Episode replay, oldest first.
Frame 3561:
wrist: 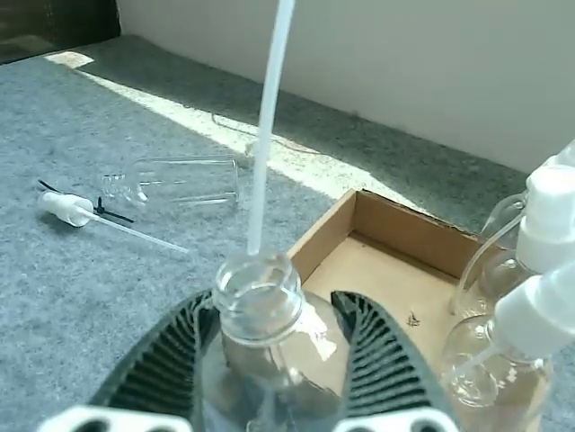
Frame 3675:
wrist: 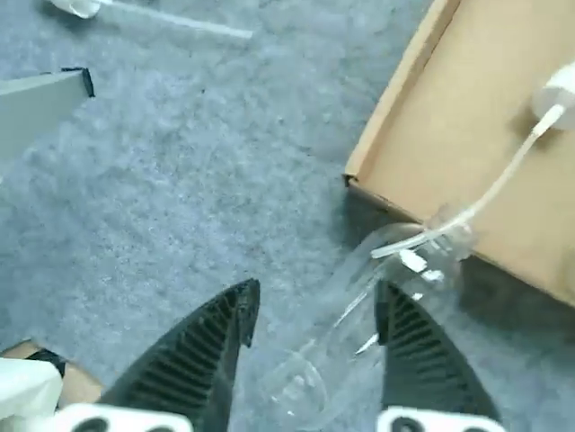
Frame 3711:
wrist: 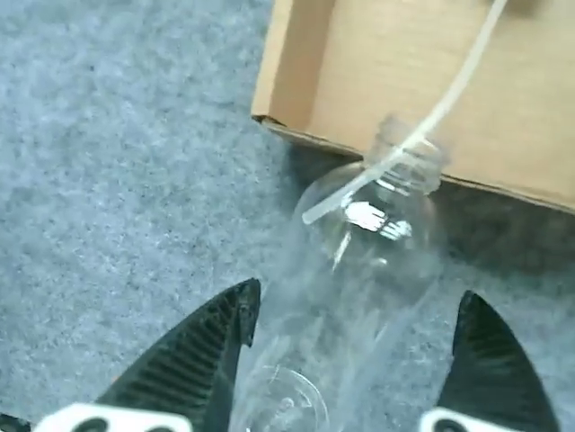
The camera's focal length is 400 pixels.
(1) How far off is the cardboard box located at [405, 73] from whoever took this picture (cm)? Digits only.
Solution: 14.2
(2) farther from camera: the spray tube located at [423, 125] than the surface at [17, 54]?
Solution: no
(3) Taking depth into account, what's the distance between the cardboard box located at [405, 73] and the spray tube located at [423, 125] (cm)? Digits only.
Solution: 1.9
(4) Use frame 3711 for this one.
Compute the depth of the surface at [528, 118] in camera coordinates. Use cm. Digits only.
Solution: 13.4
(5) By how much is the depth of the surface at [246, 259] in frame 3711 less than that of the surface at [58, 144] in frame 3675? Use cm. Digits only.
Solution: 7.0
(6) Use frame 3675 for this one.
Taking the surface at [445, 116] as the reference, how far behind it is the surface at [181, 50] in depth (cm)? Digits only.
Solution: 2.9
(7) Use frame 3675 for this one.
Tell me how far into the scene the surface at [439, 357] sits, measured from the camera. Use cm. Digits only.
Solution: 9.2
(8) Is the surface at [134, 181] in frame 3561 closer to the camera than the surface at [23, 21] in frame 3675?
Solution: no
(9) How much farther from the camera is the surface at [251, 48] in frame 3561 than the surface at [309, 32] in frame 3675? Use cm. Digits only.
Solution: 33.7
